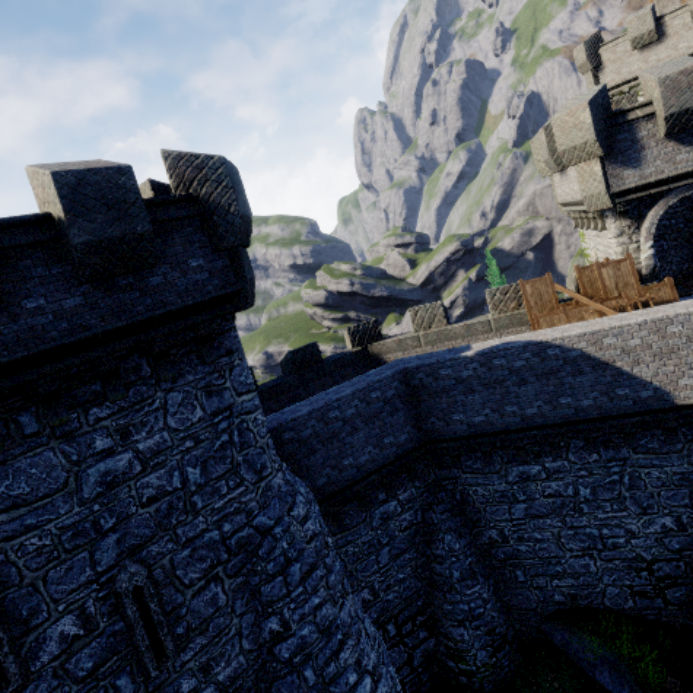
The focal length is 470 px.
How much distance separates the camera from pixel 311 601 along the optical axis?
421 inches

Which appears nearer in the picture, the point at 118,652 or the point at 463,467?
the point at 118,652

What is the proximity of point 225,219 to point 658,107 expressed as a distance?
14587 mm

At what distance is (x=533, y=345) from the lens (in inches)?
557

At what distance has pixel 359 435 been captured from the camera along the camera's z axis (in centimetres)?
1439

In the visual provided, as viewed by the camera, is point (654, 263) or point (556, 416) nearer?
point (556, 416)

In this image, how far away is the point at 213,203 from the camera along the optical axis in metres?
9.08

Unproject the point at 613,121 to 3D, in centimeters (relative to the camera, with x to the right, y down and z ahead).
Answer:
(874, -750, 1572)

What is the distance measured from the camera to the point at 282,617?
10392 mm

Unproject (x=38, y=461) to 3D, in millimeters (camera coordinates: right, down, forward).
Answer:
(-5088, 1875, 7428)

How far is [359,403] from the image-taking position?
14.3 metres

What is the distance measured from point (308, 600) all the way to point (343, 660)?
158cm

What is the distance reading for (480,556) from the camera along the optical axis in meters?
16.5

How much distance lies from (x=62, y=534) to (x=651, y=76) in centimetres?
1997

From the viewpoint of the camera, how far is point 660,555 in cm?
1553

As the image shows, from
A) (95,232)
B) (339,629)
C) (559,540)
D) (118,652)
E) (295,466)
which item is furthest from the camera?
(559,540)

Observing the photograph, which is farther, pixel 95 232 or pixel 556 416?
pixel 556 416

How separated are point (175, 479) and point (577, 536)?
13.0m

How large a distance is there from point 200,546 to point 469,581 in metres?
10.1

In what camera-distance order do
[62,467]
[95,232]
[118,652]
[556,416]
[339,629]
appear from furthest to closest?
1. [556,416]
2. [339,629]
3. [118,652]
4. [62,467]
5. [95,232]

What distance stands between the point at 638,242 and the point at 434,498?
11.4 metres

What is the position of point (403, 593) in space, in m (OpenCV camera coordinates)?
(1.73, 7.91, 16.05)

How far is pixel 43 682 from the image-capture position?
7.44 m
